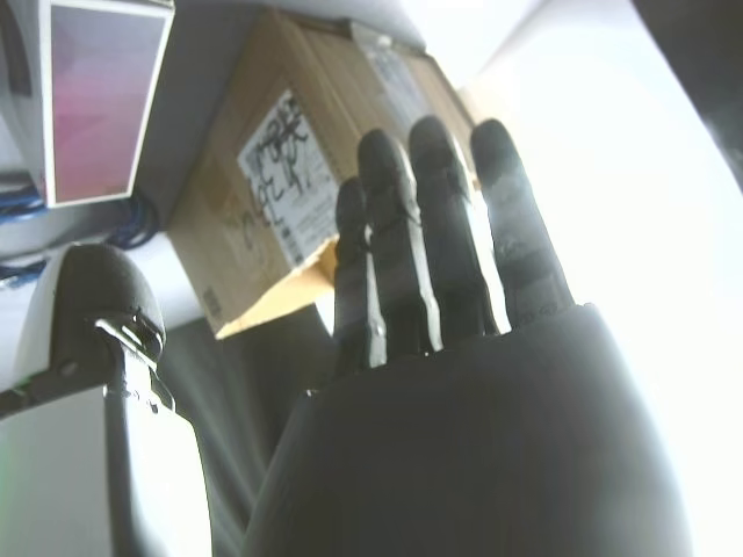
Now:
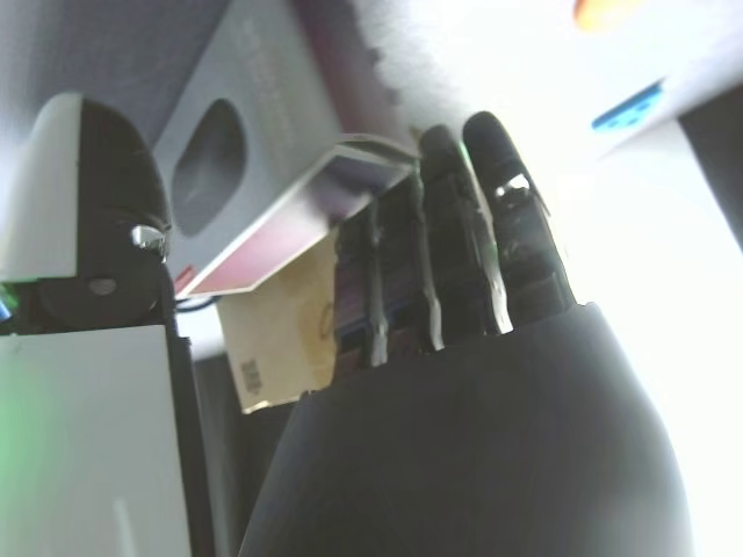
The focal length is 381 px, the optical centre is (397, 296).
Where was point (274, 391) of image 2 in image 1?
[230, 311]
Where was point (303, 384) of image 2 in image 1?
[249, 297]
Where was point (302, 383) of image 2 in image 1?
[248, 296]
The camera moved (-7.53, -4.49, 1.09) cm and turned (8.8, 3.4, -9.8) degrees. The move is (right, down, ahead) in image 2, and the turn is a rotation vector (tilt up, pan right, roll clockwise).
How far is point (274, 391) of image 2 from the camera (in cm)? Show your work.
In image 1: (230, 311)
Lens distortion: small
Without the rotation = (230, 311) rotated by (-8.8, -3.4, 9.8) degrees = (195, 339)
Shift in x = 195 - 274 = -79 px
Pixels from centre = 195 - 397 = -202 px
Depth = (focal length × move right - pixels from centre × move ahead) / shift = (381 × (-7.53) - (-202) × 1.09) / (-79) = (-2868.93 - (-220.18)) / (-79) = -2648.75 / (-79) = 33.5 cm
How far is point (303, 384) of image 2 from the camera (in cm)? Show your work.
In image 1: (249, 297)
Lens distortion: small
Without the rotation = (249, 297) rotated by (-8.8, -3.4, 9.8) degrees = (218, 328)
Shift in x = 218 - 303 = -85 px
Pixels from centre = 218 - 397 = -179 px
Depth = (focal length × move right - pixels from centre × move ahead) / shift = (381 × (-7.53) - (-179) × 1.09) / (-85) = (-2868.93 - (-195.11)) / (-85) = -2673.82 / (-85) = 31.5 cm
